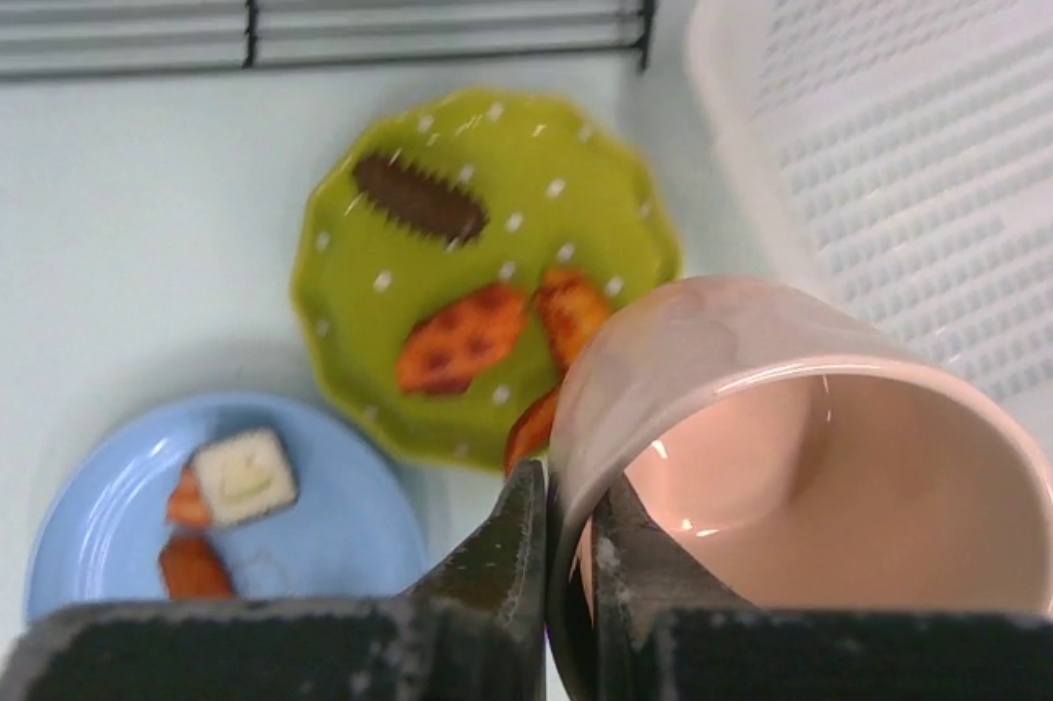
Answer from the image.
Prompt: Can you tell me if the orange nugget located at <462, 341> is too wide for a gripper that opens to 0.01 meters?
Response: Yes

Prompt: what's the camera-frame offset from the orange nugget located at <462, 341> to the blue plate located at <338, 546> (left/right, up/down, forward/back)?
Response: Left by 0.066 meters, down by 0.103 meters, forward by 0.017 meters

